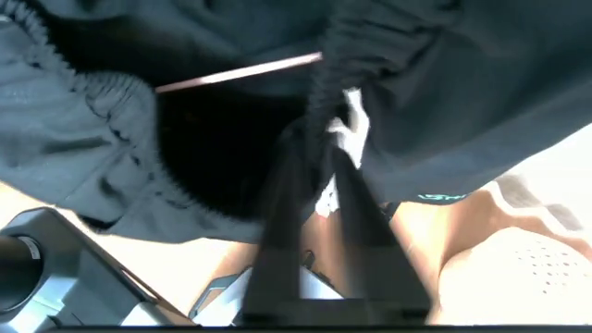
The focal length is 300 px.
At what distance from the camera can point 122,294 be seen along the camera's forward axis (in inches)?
14.72

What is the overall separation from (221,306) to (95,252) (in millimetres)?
638

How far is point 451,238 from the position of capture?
1.148m

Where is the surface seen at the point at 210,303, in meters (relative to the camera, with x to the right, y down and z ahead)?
(-0.265, 0.445, 0.965)

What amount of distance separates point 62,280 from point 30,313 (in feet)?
0.146

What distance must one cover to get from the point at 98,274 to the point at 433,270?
1.105m

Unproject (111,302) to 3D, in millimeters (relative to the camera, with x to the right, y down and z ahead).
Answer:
(-226, 169, 370)

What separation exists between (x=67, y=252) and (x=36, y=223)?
0.064m

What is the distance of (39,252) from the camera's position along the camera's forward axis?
1.249 feet

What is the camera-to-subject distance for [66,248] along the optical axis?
39.3 centimetres

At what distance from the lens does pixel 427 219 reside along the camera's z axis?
1.162m

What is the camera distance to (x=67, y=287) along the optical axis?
373 mm

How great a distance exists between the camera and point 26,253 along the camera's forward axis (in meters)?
0.363

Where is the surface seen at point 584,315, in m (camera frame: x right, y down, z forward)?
(0.823, 0.420, 0.827)

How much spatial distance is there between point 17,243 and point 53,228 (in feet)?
0.152

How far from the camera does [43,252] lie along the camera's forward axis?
382 mm

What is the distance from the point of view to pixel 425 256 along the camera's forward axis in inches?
44.72
